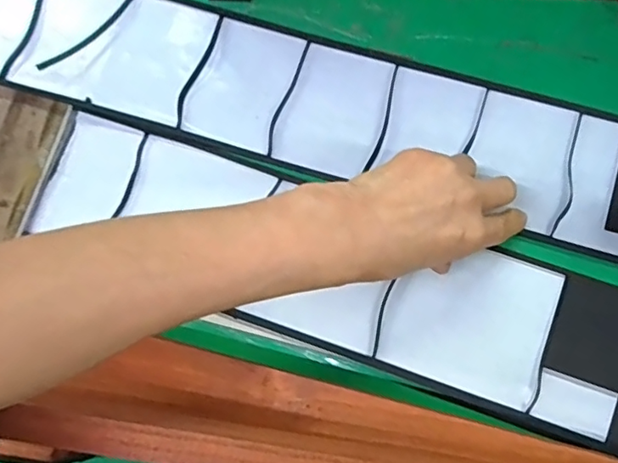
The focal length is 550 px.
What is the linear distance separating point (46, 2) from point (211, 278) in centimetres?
31.2

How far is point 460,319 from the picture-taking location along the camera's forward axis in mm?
336

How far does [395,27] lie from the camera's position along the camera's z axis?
39.7 cm

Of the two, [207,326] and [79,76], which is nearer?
[207,326]

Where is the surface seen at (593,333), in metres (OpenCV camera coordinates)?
(0.176, 0.063, 0.314)

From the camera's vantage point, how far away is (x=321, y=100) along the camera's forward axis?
387 mm

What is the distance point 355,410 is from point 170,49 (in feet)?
0.904

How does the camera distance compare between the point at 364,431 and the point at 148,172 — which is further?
the point at 148,172

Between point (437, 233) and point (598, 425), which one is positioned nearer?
point (437, 233)

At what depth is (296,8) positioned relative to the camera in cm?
41.6

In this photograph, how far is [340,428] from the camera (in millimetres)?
293

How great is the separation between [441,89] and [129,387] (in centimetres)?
26.7

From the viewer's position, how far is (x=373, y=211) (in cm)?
26.3

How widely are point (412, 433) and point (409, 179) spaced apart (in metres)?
0.134

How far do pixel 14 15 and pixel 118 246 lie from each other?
11.65 inches

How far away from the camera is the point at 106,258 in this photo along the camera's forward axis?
0.219m

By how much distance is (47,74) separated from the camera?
0.417 meters

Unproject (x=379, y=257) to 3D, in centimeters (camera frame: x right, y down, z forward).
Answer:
(3.5, 1.3, 26.0)

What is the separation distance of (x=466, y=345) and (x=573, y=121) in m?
0.166

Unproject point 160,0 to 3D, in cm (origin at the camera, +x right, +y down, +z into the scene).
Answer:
(-10.0, -16.2, 41.9)

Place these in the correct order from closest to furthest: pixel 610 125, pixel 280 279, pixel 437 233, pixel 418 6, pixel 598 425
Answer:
1. pixel 280 279
2. pixel 437 233
3. pixel 598 425
4. pixel 610 125
5. pixel 418 6

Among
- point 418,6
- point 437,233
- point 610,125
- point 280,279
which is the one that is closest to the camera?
point 280,279

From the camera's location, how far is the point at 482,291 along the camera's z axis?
336mm
